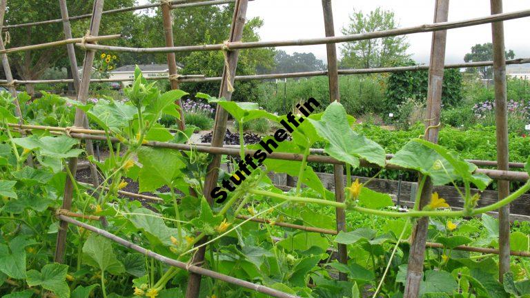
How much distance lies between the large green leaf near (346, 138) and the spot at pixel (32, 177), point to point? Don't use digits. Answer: seventy-six centimetres
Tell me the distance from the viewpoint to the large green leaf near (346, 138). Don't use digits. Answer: one hundred forty-nine centimetres
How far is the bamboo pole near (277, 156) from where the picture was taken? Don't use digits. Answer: one hundred fifty-three centimetres
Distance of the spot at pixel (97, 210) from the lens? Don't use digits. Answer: one hundred fifty-nine centimetres
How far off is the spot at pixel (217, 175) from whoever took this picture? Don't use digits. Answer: one hundred fifty-six centimetres
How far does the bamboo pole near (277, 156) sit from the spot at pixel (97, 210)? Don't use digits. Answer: forty-five centimetres
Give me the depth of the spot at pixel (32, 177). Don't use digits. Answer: one hundred sixty-one centimetres
